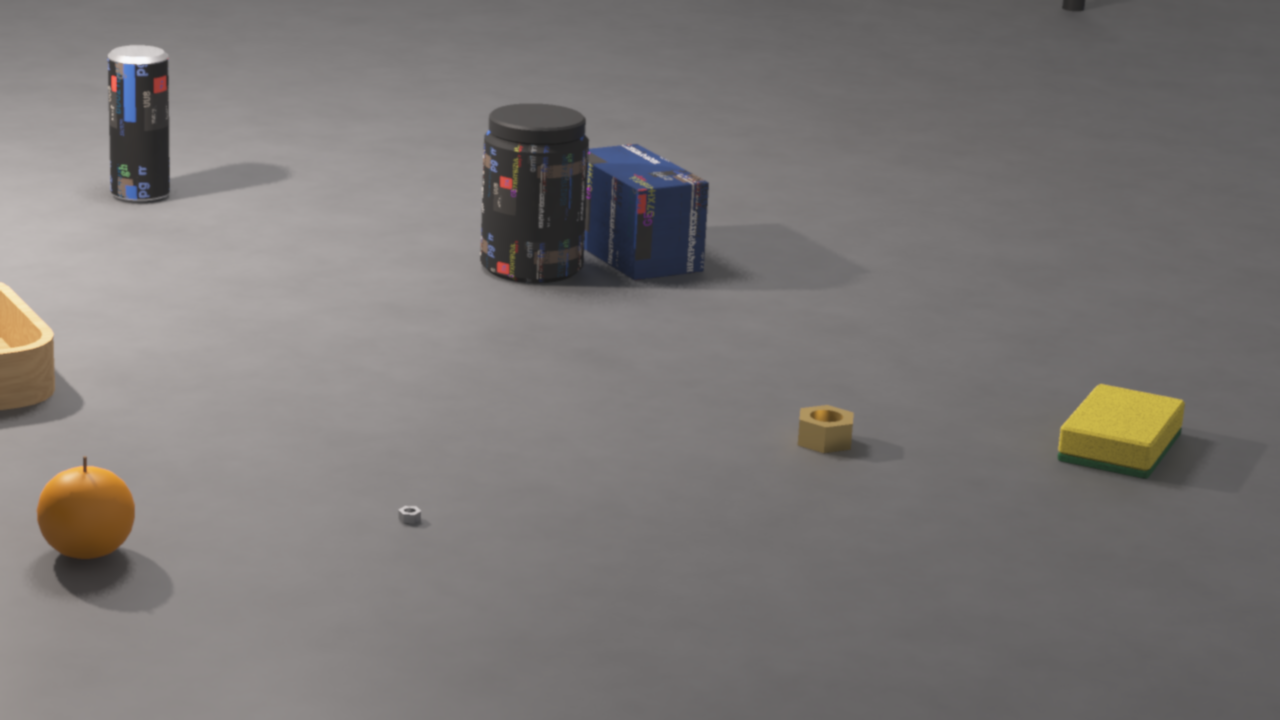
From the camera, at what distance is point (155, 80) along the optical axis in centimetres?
232.2

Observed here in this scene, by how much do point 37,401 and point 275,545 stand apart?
0.992 feet

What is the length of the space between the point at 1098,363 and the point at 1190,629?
0.479m

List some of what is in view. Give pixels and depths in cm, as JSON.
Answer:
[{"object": "can", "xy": [139, 124], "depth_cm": 232.9}, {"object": "jar", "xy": [534, 193], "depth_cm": 217.2}]

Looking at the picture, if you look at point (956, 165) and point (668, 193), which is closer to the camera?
point (668, 193)

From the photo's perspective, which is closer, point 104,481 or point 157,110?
point 104,481

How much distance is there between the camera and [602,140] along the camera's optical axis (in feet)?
8.637

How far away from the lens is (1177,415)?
1.925 m

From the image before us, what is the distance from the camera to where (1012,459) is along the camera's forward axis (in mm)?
1891

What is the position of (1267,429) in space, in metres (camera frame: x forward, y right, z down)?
(1.972, 0.471, 0.052)

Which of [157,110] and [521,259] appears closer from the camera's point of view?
[521,259]

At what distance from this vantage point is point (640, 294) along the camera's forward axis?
2.192 meters

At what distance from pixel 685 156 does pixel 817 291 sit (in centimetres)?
41.1

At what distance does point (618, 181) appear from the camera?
2.225 metres

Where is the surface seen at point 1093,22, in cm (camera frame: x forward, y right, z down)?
(325.4, 56.2, -41.8)

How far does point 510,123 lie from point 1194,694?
845mm

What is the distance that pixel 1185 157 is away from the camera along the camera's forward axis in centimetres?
268.3

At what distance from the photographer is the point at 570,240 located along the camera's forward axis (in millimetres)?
2201
